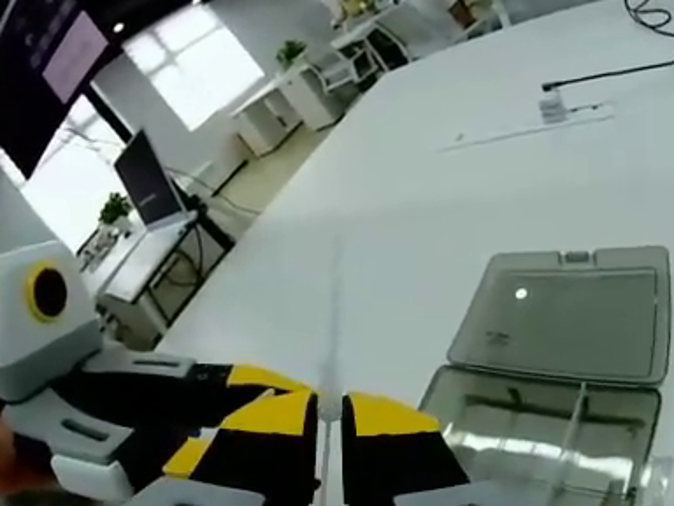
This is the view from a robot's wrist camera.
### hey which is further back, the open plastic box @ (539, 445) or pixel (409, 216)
pixel (409, 216)

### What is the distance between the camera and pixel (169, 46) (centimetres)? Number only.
442.0

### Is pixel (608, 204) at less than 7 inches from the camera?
no

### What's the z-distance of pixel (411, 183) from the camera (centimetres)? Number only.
56.7

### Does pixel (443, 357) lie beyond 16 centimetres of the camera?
yes

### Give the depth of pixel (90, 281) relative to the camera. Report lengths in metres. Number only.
2.275

